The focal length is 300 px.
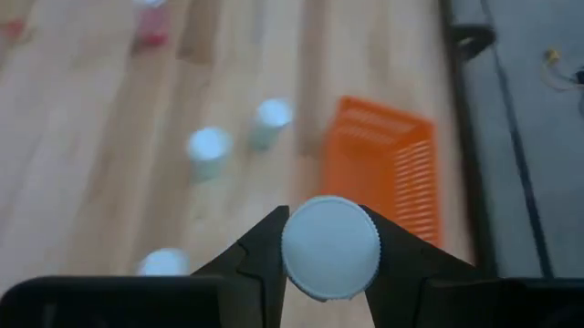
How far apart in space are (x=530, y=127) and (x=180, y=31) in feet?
1.554

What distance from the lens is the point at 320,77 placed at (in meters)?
0.354

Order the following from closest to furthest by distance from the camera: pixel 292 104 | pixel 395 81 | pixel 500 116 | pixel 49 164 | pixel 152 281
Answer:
pixel 152 281
pixel 49 164
pixel 292 104
pixel 395 81
pixel 500 116

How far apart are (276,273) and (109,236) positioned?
222 millimetres

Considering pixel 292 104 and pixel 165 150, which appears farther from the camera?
pixel 292 104

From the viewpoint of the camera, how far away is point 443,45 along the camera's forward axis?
44.9cm

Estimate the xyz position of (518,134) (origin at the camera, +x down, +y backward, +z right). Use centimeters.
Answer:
(-4.4, -41.5, 32.0)

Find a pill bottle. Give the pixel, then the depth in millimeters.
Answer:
(330, 248), 79 millimeters

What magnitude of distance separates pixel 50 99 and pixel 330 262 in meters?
0.295

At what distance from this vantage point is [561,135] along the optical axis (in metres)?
0.383

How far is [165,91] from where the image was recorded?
0.290 metres

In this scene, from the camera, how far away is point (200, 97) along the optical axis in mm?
299

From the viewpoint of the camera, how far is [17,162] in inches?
9.21

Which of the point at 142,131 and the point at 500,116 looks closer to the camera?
the point at 142,131

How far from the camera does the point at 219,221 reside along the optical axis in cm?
26.8

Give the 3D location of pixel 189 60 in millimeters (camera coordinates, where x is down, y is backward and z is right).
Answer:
(-110, -308, -108)

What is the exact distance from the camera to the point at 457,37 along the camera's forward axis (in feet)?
1.443

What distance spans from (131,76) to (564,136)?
1.708 feet
